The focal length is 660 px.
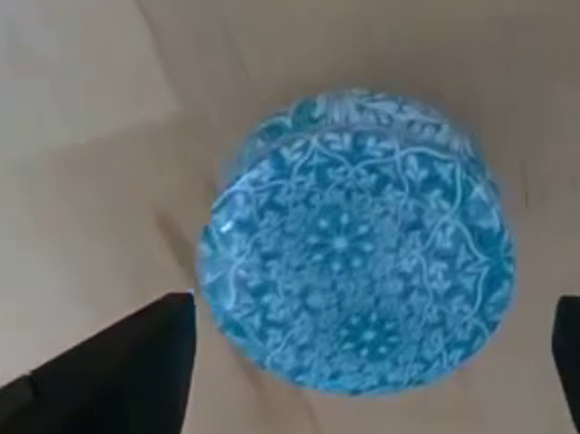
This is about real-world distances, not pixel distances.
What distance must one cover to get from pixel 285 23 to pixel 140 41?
0.105 feet

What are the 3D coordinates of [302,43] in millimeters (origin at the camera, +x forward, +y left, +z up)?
(140, -3, 37)

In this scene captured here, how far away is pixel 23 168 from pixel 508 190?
11.7cm

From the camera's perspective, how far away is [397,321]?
0.395ft

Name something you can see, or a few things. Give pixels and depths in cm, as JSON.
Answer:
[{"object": "blue tin", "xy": [358, 243], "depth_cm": 11.4}]

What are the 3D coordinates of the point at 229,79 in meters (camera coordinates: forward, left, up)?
(0.145, 0.013, 0.030)

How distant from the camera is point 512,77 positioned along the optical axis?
5.46 inches

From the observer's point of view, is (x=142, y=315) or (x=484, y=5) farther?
(x=484, y=5)

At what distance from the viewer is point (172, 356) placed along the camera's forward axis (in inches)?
3.69

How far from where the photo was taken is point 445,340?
0.398ft

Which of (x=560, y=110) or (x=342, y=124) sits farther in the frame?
(x=560, y=110)

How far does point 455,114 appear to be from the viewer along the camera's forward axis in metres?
0.14

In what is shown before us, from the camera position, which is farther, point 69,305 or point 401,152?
point 69,305

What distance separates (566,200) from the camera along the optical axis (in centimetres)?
15.2

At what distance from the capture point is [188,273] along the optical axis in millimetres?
173

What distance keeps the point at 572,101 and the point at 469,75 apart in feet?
0.08

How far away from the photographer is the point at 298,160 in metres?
0.11
